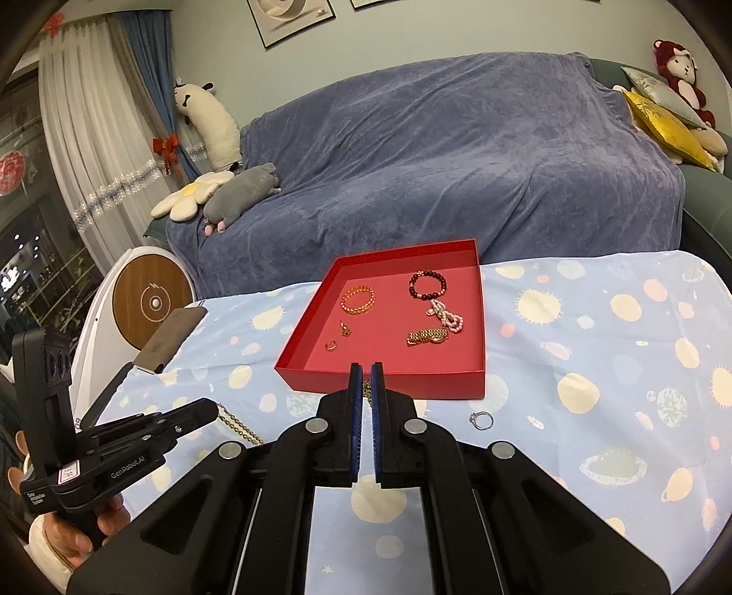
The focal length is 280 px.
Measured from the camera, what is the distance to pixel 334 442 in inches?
3.04

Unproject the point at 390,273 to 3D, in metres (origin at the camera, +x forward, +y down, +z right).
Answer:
(0.477, -0.040, 0.041)

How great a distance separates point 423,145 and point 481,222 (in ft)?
1.61

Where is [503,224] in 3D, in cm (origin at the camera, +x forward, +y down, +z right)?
(74.1, -21.4, 40.1)

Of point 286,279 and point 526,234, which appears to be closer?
point 526,234

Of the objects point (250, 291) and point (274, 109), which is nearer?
point (250, 291)

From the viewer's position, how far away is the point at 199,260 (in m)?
1.18

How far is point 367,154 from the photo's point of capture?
1113mm

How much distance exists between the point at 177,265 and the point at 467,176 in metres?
1.28

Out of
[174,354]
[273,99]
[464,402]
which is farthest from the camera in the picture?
[273,99]

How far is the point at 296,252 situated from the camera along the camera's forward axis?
3.294 feet

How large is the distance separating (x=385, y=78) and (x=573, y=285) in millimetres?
1349

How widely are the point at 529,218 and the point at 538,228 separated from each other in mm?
39

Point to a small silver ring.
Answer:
(481, 420)

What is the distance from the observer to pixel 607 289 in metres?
0.29

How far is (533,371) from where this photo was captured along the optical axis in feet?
0.84

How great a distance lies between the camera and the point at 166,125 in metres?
1.20

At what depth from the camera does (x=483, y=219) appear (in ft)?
2.48
